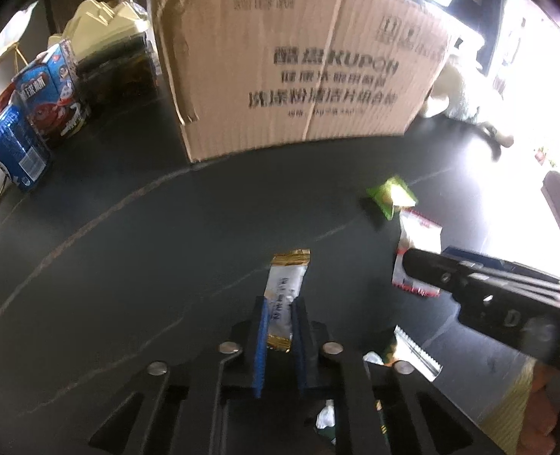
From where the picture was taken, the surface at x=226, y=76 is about 0.121 m away.
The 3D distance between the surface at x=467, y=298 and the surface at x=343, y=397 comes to 0.055 m.
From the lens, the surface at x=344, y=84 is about 0.150 m away.
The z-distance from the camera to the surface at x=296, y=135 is 0.191 m.
